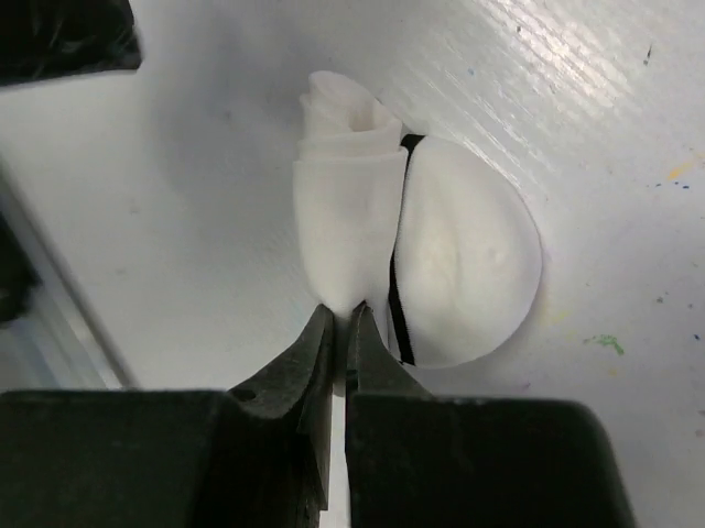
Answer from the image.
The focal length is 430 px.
farther target (the spot at pixel (429, 176), the spot at pixel (186, 276)) ... The spot at pixel (186, 276)
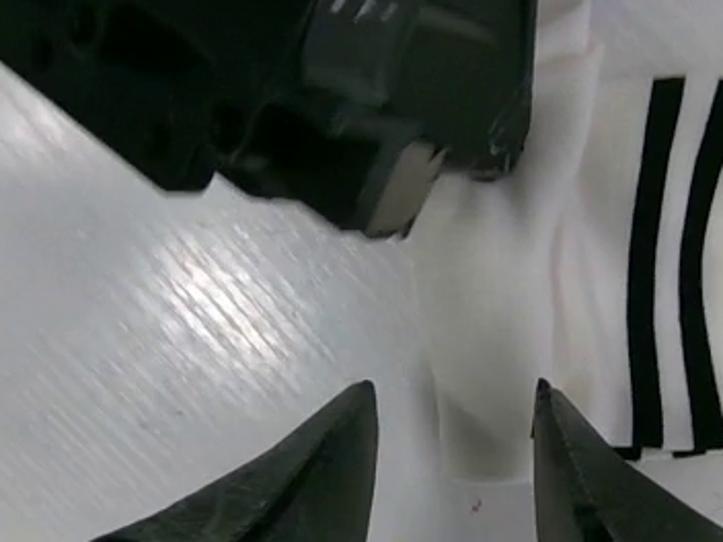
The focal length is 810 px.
farther target (the spot at pixel (282, 508), the spot at pixel (580, 54)) ... The spot at pixel (580, 54)
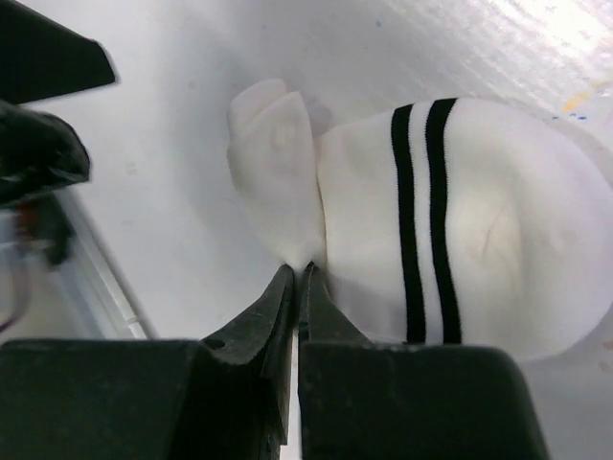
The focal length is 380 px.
farther target (the spot at pixel (119, 250), the spot at pixel (345, 311)) ... The spot at pixel (119, 250)
